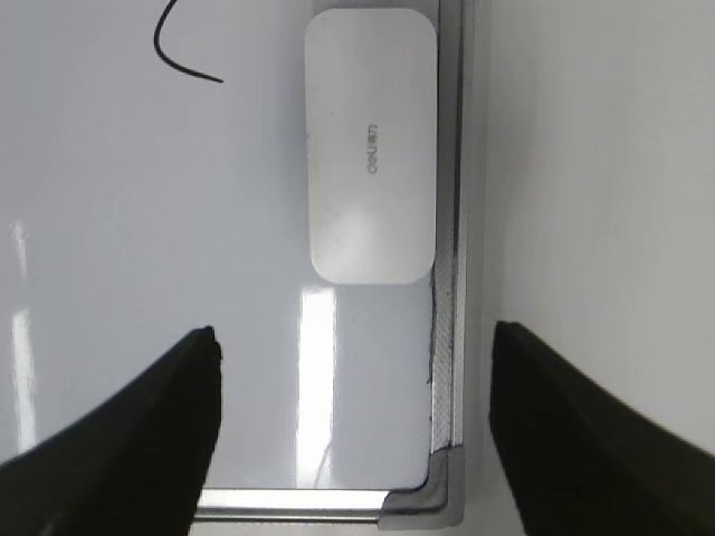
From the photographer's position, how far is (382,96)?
0.284 metres

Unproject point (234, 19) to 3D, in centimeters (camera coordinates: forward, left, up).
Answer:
(29.1, 6.6, 12.0)

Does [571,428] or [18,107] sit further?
[18,107]

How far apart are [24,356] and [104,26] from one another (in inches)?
7.31

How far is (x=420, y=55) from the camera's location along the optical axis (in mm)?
280

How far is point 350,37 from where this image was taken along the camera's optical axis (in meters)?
0.281

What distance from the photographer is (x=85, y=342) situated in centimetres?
30.6

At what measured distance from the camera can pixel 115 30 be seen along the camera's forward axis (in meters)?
0.291

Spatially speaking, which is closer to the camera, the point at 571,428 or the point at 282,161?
the point at 571,428

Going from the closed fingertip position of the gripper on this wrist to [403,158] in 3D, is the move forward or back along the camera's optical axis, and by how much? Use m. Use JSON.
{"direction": "forward", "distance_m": 0.167}

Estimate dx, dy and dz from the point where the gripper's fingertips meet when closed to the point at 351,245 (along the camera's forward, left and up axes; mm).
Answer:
(169, 3, 27)

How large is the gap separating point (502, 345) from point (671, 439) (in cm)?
3.6

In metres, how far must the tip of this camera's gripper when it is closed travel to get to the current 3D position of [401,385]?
0.188

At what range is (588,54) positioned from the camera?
296 mm

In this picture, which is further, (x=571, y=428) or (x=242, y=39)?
(x=242, y=39)

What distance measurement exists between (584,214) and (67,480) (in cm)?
29.0

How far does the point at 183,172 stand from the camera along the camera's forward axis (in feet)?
0.980

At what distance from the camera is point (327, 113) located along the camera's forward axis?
0.934 ft

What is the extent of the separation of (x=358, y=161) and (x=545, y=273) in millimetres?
123

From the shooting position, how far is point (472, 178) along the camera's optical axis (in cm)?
30.2

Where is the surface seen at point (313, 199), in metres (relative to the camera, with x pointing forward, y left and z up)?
(0.290, 0.025, 0.026)

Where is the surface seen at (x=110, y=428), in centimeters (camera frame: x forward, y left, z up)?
(8.0, 3.6, -2.6)

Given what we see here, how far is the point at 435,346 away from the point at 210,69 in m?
0.191

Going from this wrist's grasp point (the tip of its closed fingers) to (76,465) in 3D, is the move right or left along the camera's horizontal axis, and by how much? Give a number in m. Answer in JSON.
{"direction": "left", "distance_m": 0.035}

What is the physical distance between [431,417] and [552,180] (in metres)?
0.146
